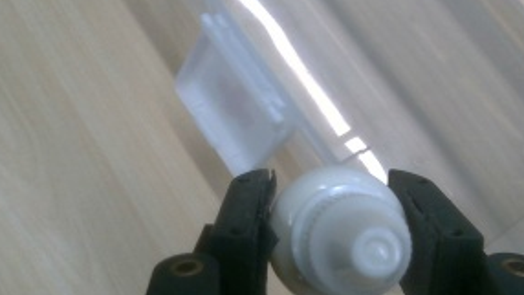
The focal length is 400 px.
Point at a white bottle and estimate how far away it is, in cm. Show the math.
Location: (341, 253)
Endpoints: (279, 237), (409, 237)
Span in pixels = 409 − 279 = 130 px
True span ≈ 2.5 cm
Distance from the camera = focal length × true span / span in pixels = 400 × 2.5 / 130 = 7.7 cm
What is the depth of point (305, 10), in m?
0.29
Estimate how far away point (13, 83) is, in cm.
27.3
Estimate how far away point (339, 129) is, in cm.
27.6
